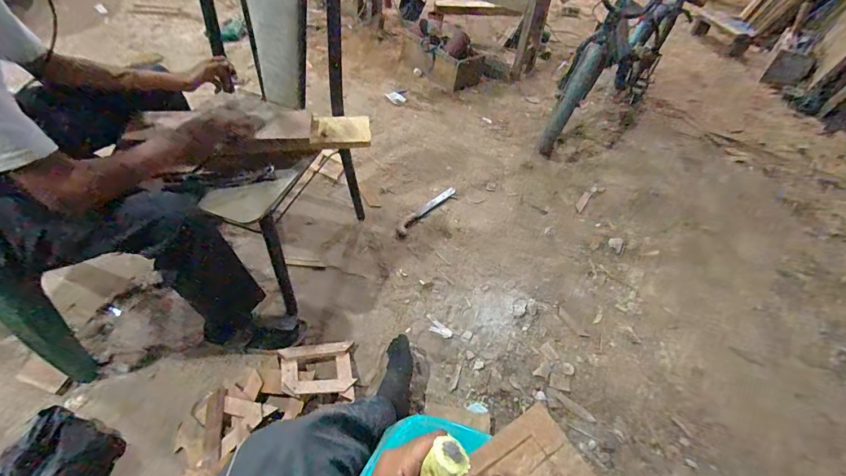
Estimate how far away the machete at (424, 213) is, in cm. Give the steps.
Edge pixels: (396, 235), (452, 187)
Actual size ~ 27.6 cm
Size in pixels = sqrt((452 - 396)**2 + (235 - 187)**2) = 74 px
Focal length ~ 400 px
Depth = focal length * actual size / size in pixels = 400 * 27.6 / 74 = 149.2 cm
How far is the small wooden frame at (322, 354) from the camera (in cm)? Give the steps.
Edge pixels: (280, 369), (353, 369)
Actual size ~ 18.5 cm
Size in pixels = 353 - 280 = 73 px
Depth = focal length * actual size / size in pixels = 400 * 18.5 / 73 = 101.4 cm
